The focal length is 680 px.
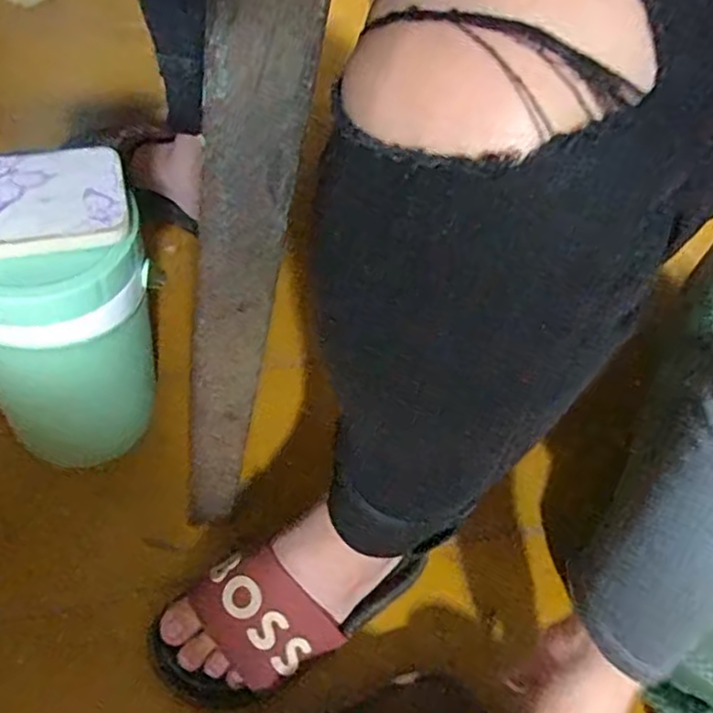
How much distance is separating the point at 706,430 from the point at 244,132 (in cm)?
27.2

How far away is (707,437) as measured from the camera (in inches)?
14.25

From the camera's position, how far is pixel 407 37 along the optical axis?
0.599ft

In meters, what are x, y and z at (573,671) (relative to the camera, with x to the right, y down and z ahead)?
(0.124, 0.187, 0.426)

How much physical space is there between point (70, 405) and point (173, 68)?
33.6 centimetres

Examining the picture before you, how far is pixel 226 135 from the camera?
24.2cm

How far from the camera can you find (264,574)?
19.40 inches

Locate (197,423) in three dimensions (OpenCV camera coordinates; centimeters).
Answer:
(-10.6, 4.2, 42.6)

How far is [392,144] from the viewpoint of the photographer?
18.8 centimetres

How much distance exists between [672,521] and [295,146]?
0.273m

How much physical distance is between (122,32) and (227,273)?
0.968 m

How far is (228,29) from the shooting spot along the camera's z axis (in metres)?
0.208

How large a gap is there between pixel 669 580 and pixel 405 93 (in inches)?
11.92

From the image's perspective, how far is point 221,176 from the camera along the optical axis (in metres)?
0.257

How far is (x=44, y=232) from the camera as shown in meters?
0.391

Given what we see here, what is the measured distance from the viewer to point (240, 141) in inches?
9.68

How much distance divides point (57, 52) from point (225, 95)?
38.45 inches

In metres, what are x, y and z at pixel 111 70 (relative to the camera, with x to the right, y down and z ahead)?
(-0.411, -0.473, 1.063)
